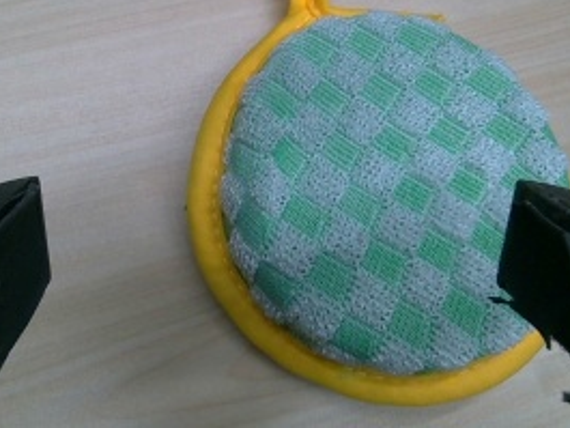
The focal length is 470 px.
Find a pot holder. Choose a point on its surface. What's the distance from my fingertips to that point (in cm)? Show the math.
Where the fingertips would meet: at (270, 201), depth ≈ 11.4 cm
Pot holder: at (373, 134), depth ≈ 13.2 cm
Ahead = object depth - fingertip depth = 13.2 - 11.4 = 1.8 cm
Right of the fingertips ≈ 3.1 cm
Down from the fingertips ≈ -1.8 cm
Straight-line distance = sqrt(ahead^2 + right^2 + down^2) = sqrt(1.8^2 + 3.1^2 + (-1.8)^2) = 4.0 cm
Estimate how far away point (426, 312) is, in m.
0.12
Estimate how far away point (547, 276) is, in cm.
7.7
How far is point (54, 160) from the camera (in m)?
0.15
